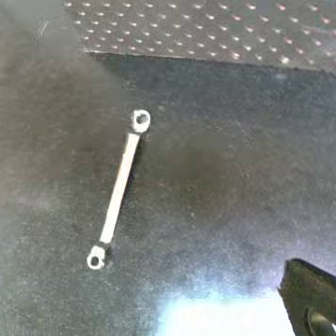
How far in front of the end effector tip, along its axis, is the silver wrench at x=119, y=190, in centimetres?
Roughly 24.6 cm.
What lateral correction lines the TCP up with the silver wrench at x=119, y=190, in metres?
Probably 0.029 m left.
